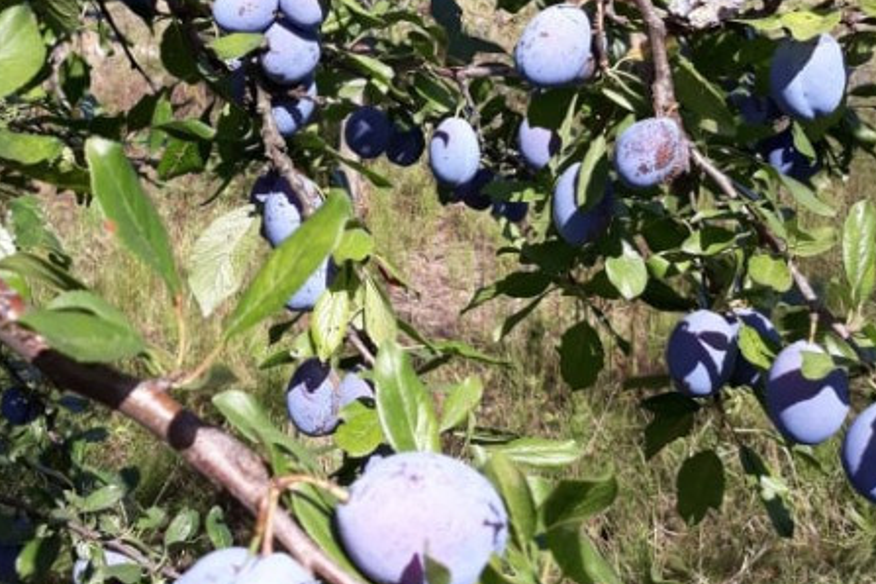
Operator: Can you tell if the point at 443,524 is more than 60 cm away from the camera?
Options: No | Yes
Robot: No
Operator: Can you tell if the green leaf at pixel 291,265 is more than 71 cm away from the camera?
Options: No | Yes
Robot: No
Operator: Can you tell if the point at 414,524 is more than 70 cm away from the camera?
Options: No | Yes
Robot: No
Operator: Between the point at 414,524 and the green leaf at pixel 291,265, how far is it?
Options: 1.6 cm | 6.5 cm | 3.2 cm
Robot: 6.5 cm
